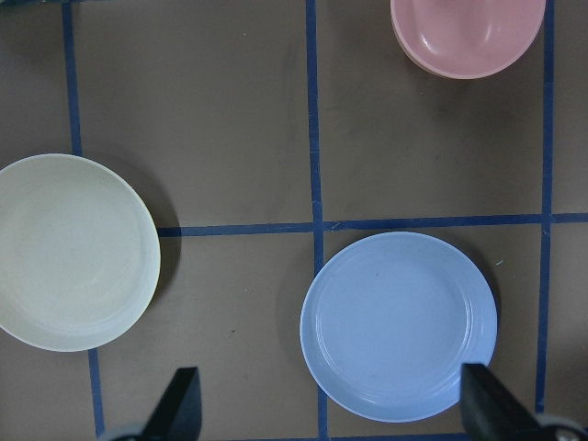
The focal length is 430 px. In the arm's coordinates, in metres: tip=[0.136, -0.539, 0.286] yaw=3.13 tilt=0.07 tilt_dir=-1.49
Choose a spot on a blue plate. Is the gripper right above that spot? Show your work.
Blue plate: at (398, 326)
Where the gripper would land: (310, 263)
Gap right in the picture ~ 0.093 m
Gap up in the picture ~ -0.069 m
Picture right, in the arm's axes = (cos(yaw), sin(yaw)) = (cos(3.13), sin(3.13)) = (-1.000, 0.012)
Picture up, in the arm's axes = (-sin(yaw), cos(yaw)) = (-0.012, -1.000)
Move = gap right * picture right + gap up * picture up = 0.093 * (-1.000, 0.012) + (-0.069) * (-0.012, -1.000) = (-0.092, 0.070) m
Target = tip + move = (0.136, -0.539) + (-0.092, 0.070) = (0.044, -0.469) m
Distance to move = sqrt((-0.092)**2 + 0.070**2) = 0.116 m
Lined up (within 0.02 m)? 0.116 >= 0.02, so no
